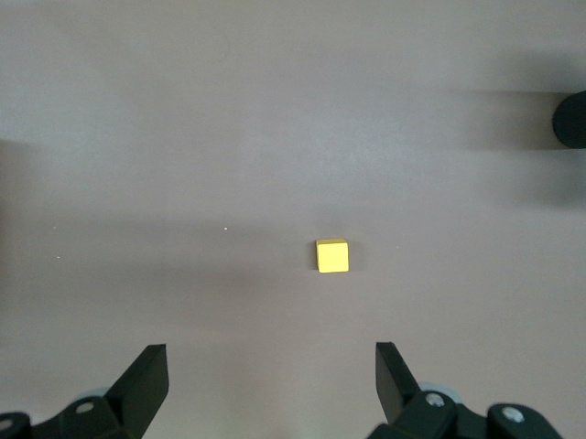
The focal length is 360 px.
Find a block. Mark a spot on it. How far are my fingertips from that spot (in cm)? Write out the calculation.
Where the fingertips would meet: pixel (271, 349), depth: about 16.4 cm
Block: pixel (330, 255), depth: about 60.1 cm
Ahead = object depth - fingertip depth = 60.1 - 16.4 = 43.7 cm
Right of the fingertips: about 7.1 cm
Down from the fingertips: about -0.1 cm
Straight-line distance = sqrt(ahead^2 + right^2 + down^2) = sqrt(43.7^2 + 7.1^2 + (-0.1)^2) = 44.3 cm
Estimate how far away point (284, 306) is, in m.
0.66
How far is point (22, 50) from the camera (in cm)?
60.5
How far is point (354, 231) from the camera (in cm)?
64.0
